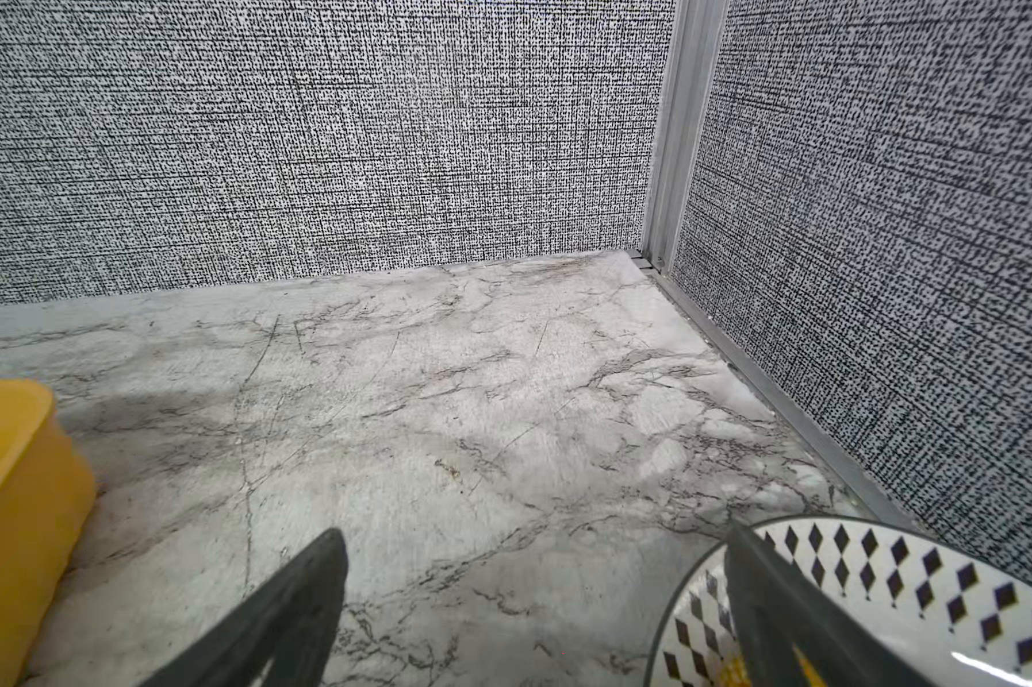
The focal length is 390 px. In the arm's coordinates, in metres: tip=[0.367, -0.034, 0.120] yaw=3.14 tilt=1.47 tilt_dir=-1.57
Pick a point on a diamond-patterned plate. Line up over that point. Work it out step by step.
Diamond-patterned plate: at (931, 571)
Spot straight below the gripper: below the picture
Offset right in the picture ≈ 0.172 m
Offset up in the picture ≈ 0.039 m
Picture right, in the arm's axes = (cos(yaw), sin(yaw)) = (cos(3.14), sin(3.14)) = (-1.000, 0.002)
Picture up, in the arm's axes = (-sin(yaw), cos(yaw)) = (-0.002, -1.000)
Move = offset right · picture right + offset up · picture up = 0.172 · (-1.000, 0.002) + 0.039 · (-0.002, -1.000) = (-0.172, -0.039) m
New position = tip + move = (0.367, -0.034) + (-0.172, -0.039) = (0.195, -0.073) m
Length of the move = √((-0.172)² + (-0.039)²) = 0.176 m
Lined up already (within 0.02 m)? 0.176 ≥ 0.02, so no
